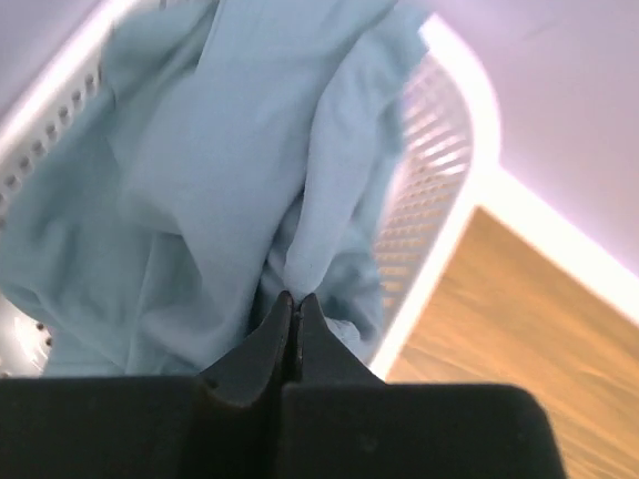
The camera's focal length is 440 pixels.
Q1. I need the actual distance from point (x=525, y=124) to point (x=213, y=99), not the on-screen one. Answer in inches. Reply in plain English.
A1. Looks like 8.7 inches.

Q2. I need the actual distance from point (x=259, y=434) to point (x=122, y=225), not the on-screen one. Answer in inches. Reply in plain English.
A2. Looks like 9.2 inches.

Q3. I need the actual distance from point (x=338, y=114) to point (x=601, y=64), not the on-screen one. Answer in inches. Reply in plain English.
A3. Looks like 6.0 inches.

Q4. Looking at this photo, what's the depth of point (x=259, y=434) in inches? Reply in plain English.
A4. The depth is 1.9 inches.

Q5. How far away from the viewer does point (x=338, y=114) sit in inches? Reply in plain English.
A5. 8.2 inches from the camera.

